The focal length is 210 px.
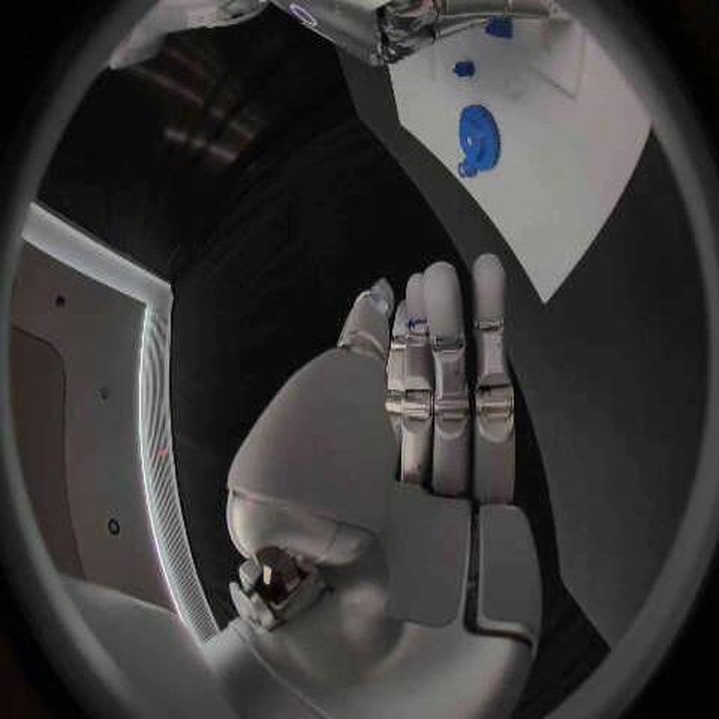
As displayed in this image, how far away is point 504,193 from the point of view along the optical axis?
158 mm

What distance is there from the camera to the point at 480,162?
152 millimetres
